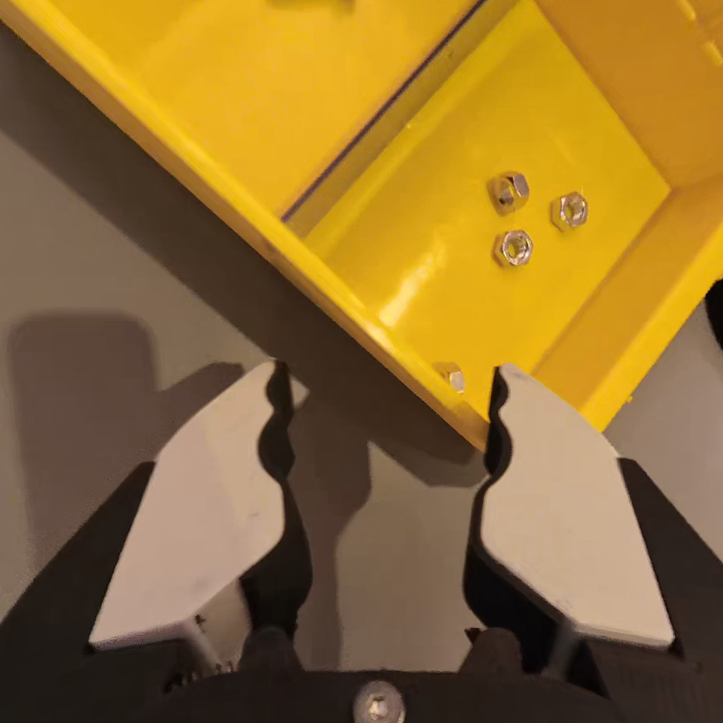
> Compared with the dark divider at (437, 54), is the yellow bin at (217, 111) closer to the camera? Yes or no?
no
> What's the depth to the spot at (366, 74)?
21.2 centimeters
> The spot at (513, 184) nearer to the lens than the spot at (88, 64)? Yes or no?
no
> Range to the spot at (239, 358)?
20.3 centimeters
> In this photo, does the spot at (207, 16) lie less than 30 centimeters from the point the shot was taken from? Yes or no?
yes
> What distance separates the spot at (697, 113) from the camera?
21.7 centimeters
